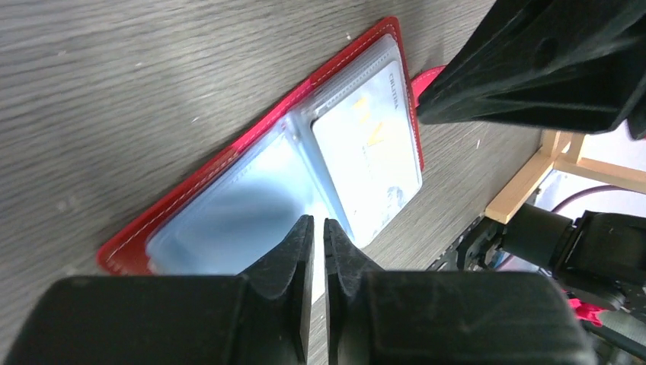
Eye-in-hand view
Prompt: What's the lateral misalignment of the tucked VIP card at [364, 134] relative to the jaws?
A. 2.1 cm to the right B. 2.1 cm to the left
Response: A

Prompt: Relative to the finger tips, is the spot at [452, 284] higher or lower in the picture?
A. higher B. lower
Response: B

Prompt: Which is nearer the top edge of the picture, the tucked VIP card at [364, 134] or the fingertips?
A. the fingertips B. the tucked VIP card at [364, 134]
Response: B

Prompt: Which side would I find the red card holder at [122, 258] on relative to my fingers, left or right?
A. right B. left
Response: B

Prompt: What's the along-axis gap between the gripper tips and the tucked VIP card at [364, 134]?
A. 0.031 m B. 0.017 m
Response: A

